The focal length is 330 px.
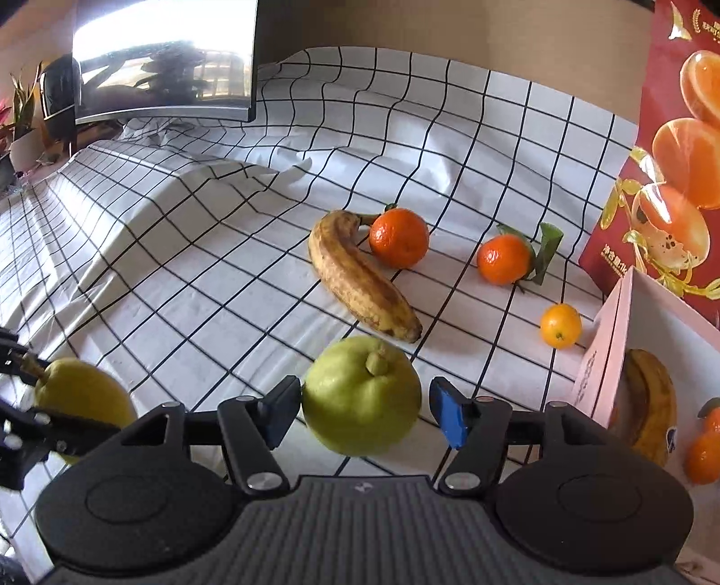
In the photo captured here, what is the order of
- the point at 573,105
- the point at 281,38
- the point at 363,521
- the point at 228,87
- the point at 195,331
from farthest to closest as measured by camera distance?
1. the point at 281,38
2. the point at 228,87
3. the point at 573,105
4. the point at 195,331
5. the point at 363,521

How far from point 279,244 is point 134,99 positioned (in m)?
0.432

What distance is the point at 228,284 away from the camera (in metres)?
0.257

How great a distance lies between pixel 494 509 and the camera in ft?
0.150

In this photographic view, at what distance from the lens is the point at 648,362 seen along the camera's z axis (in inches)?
7.06

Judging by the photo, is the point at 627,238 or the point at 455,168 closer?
the point at 627,238

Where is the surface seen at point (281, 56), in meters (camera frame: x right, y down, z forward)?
(-0.115, -0.348, 0.367)

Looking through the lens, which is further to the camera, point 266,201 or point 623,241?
point 266,201

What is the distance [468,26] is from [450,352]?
13.11 inches

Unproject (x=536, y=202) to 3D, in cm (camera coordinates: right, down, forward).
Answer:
(17.3, -10.1, 29.2)

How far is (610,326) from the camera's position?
0.585 feet

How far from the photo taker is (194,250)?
28.6 centimetres

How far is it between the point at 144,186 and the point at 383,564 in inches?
15.75

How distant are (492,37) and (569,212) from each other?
20.3 cm

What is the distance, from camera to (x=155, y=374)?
19.4cm

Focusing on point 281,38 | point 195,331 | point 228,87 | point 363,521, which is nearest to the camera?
point 363,521

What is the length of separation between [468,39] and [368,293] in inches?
11.79

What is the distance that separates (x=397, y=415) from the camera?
120 mm

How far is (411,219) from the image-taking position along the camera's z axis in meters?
0.251

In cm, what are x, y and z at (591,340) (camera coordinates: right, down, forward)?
(17.6, 2.9, 21.4)

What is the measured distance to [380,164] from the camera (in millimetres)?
325

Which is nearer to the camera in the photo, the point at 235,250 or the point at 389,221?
the point at 389,221

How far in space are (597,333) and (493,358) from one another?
0.087 metres
